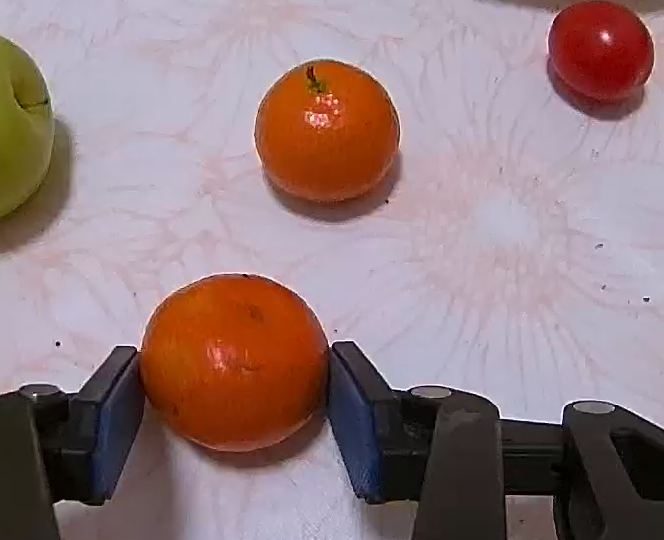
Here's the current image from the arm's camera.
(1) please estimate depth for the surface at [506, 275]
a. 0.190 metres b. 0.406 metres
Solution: a
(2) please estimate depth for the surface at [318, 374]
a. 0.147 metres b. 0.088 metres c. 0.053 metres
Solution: a
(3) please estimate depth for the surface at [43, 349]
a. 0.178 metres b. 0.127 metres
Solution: a
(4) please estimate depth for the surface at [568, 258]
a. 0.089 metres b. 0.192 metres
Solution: b
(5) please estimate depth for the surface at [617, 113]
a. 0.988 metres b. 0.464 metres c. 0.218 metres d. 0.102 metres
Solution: c
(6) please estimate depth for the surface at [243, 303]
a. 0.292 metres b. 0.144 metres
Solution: b
